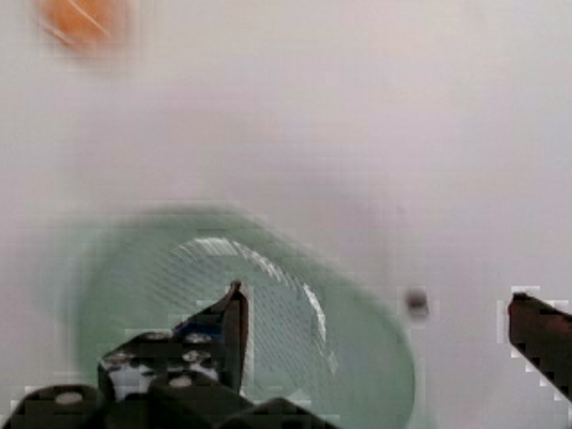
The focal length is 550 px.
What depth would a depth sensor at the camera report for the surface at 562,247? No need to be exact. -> 385 mm.
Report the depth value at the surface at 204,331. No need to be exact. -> 128 mm.
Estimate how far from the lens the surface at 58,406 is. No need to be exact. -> 93 mm.
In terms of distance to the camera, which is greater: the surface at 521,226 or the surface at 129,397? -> The surface at 521,226.
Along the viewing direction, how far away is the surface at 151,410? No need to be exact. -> 102 mm.
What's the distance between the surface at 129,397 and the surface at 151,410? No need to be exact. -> 6 mm.
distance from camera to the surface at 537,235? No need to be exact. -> 386 mm.
